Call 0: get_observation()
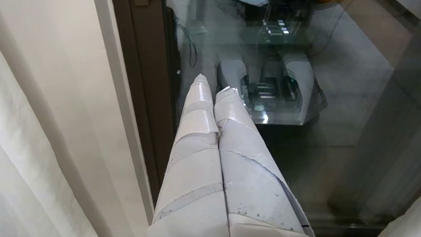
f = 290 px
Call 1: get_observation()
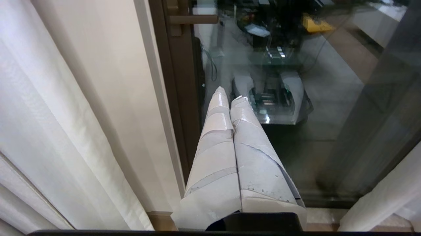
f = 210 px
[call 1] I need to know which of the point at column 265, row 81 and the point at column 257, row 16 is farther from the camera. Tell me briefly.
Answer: Looks like the point at column 265, row 81.
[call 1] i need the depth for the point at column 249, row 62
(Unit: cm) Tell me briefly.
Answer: Somewhere near 69.4 cm.
